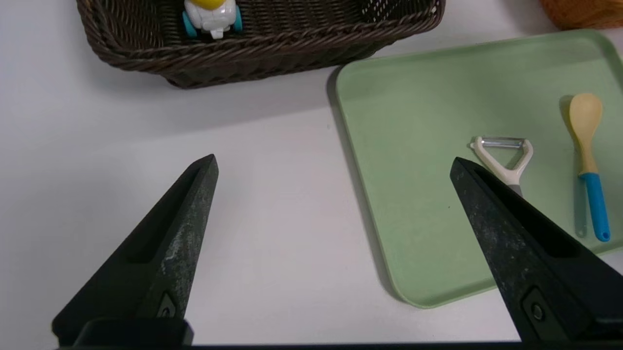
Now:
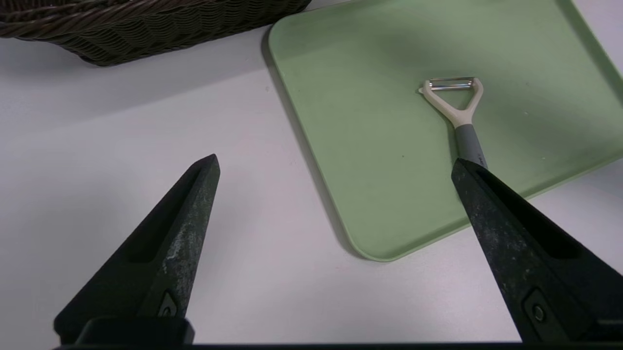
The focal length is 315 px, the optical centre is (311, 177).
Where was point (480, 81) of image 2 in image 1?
[530, 143]
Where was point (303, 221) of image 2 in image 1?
[350, 258]
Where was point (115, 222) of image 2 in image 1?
hidden
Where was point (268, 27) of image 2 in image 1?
[336, 68]
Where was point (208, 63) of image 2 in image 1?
[277, 96]
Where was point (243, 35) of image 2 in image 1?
[311, 72]
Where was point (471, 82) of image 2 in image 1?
[521, 143]
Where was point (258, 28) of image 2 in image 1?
[326, 68]
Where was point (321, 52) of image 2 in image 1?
[383, 98]
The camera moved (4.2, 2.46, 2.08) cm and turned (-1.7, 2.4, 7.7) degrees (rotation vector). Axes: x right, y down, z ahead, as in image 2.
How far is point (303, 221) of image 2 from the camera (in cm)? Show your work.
In image 1: (350, 258)
Lens distortion: small
Without the rotation = (350, 258) rotated by (1.7, -2.4, -7.7) degrees = (346, 243)
Parallax in x = 346 - 303 = 43 px
Pixels from centre = 346 - 311 = 35 px
Depth = (focal length * move right - pixels from centre * move ahead) / parallax = (315 * 4.2 - 35 * 2.08) / 43 = (1323 - 72.8) / 43 = 1250.2 / 43 = 29.1 cm
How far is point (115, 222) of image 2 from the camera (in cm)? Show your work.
In image 1: hidden, so can't triangulate
Depth ~ 27.3 cm
